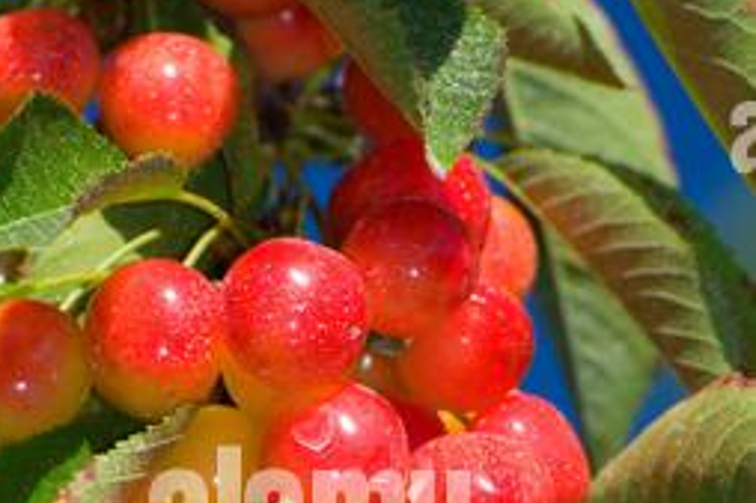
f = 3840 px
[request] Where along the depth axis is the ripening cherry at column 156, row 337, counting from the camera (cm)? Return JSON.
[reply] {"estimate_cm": 58.3}
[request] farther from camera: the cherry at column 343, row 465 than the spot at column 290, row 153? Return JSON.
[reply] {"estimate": false}
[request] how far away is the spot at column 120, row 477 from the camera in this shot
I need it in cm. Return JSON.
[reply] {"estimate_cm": 57.1}
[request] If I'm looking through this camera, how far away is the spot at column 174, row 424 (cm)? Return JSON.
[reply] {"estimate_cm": 57.8}
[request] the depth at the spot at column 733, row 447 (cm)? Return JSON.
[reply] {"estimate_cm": 62.0}
